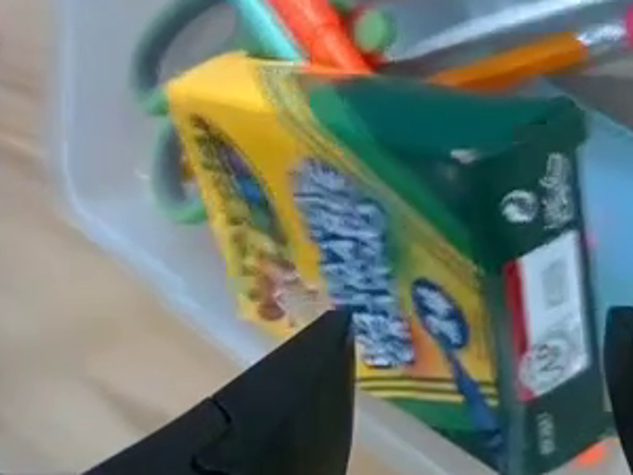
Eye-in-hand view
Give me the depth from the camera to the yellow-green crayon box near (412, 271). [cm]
Roughly 12 cm.
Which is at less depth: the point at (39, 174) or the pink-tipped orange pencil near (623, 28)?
The closer one is the pink-tipped orange pencil near (623, 28).
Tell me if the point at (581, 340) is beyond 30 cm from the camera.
no
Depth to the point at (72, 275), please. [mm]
Looks like 352 mm.
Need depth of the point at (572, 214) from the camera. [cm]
Looks like 11 cm.
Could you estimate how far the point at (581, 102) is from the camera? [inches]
The depth is 6 in.
